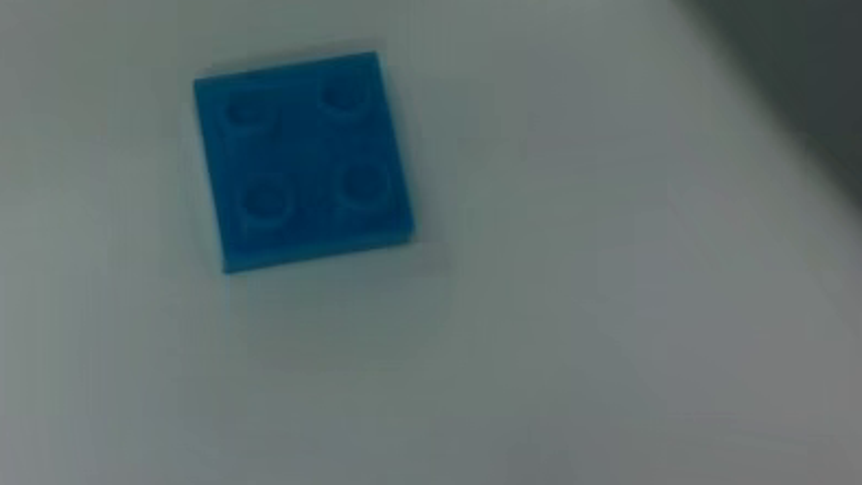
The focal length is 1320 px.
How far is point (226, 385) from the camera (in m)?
0.212
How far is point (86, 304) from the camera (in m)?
0.215
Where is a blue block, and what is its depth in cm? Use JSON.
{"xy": [303, 158], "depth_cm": 21.6}
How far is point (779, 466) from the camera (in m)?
0.212
